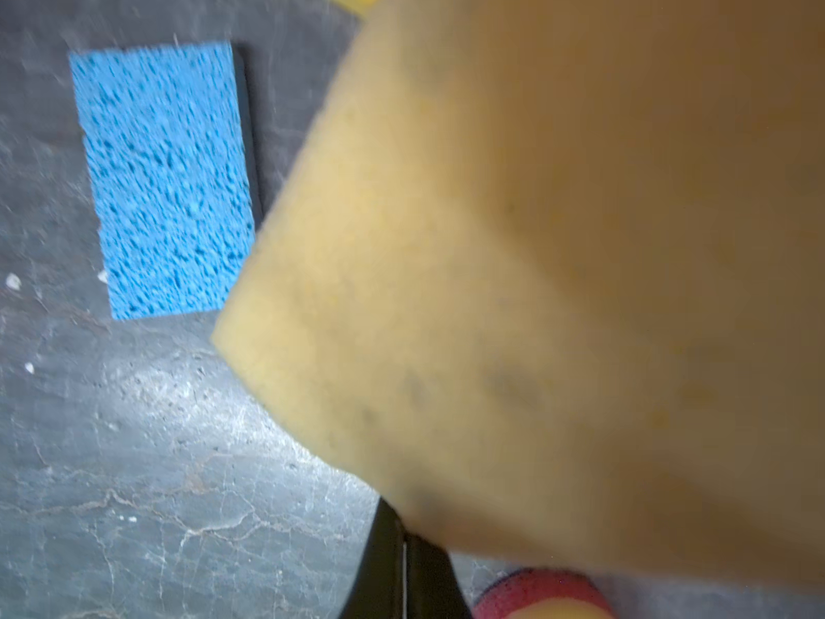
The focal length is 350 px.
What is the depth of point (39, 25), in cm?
18.2
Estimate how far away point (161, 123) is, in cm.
17.5
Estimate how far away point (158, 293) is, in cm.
18.0
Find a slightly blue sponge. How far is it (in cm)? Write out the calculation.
Pixel: (157, 98)
Endpoints: (92, 187), (246, 171)
Span in the image = √((246 − 92)² + (187 − 171)²) = 155 px
Physical span ≈ 7.6 cm
Depth = focal length × physical span ÷ span in the image = 350 × 7.6 ÷ 155 = 17.2 cm
